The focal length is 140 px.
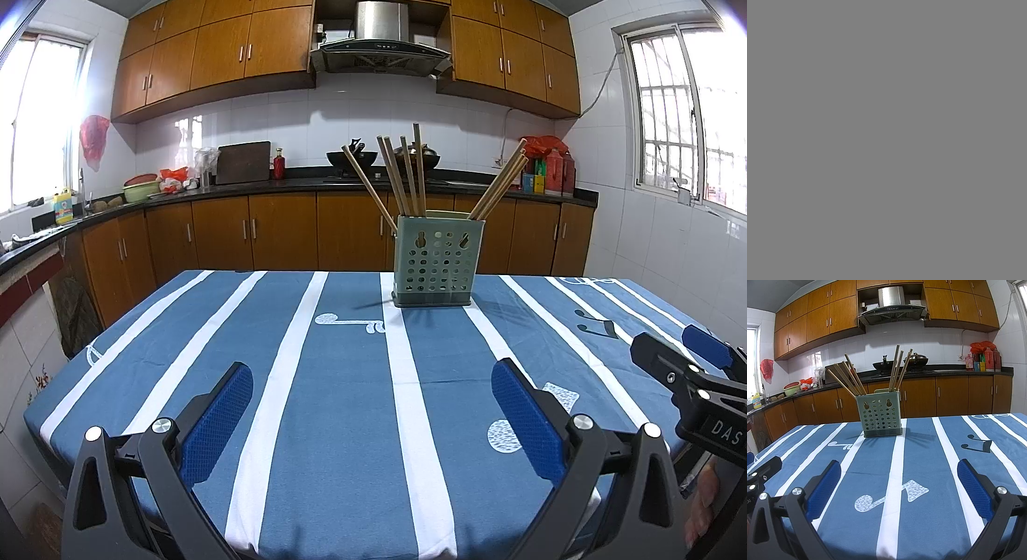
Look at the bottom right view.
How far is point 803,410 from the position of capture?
1.720 m

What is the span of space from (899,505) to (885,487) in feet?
0.178

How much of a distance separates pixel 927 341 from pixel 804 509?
221.6cm

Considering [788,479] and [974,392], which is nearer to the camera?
[788,479]

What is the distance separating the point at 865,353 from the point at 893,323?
63.9 centimetres

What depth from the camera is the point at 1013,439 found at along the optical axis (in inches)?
11.96

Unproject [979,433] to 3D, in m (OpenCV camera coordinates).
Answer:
(0.298, 0.043, 0.387)

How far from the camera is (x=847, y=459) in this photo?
0.359 meters

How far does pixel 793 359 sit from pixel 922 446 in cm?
280.0

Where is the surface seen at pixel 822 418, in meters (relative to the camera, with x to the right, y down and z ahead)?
(-0.855, -0.025, 1.734)

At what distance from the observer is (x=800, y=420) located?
1779 millimetres

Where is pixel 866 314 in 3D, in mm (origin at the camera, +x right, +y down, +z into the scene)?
(-284, -1306, 1373)

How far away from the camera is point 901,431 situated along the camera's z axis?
45.6cm

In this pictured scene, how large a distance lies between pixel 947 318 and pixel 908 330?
61.5cm

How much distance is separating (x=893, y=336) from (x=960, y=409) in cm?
140.9

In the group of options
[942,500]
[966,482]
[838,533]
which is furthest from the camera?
[942,500]

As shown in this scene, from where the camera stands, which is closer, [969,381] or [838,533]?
[838,533]

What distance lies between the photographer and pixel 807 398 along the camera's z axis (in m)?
1.656

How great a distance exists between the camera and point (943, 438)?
1.302 feet

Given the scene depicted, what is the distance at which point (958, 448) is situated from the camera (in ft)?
1.093

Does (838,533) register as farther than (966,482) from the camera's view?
Yes

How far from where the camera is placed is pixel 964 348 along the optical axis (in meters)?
1.752

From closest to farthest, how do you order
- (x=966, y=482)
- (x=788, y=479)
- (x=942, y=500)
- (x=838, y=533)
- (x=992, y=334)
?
1. (x=966, y=482)
2. (x=838, y=533)
3. (x=942, y=500)
4. (x=788, y=479)
5. (x=992, y=334)
